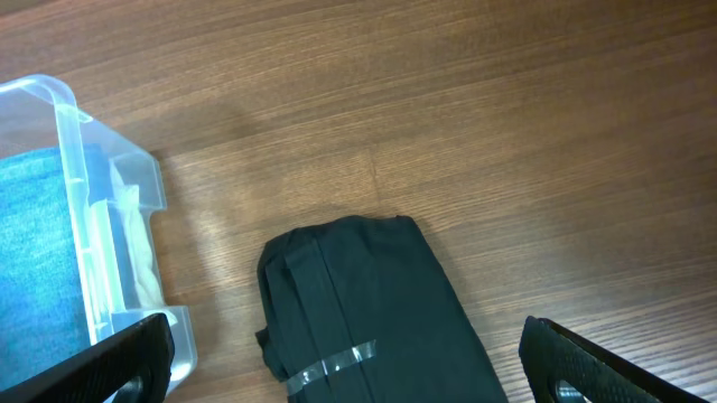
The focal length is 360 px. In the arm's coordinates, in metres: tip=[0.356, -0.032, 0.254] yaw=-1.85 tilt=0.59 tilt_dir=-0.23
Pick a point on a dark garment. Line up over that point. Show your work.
Dark garment: pixel (354, 284)
Where the gripper would land: (365, 281)
Gap right in the picture ~ -0.009 m
Gap up in the picture ~ -0.002 m
Picture right, in the arm's axes = (cos(yaw), sin(yaw)) = (cos(-1.85), sin(-1.85)) = (-0.276, -0.961)
Picture up, in the arm's axes = (-sin(yaw), cos(yaw)) = (0.961, -0.276)
Move = gap right * picture right + gap up * picture up = -0.009 * (-0.276, -0.961) + (-0.002) * (0.961, -0.276) = (0.001, 0.009) m
Goal = tip + move = (0.356, -0.032) + (0.001, 0.009) = (0.357, -0.023) m
Length of the move = sqrt(0.001**2 + 0.009**2) = 0.009 m
Lined up before the move (within 0.02 m)? 0.009 < 0.02, so yes
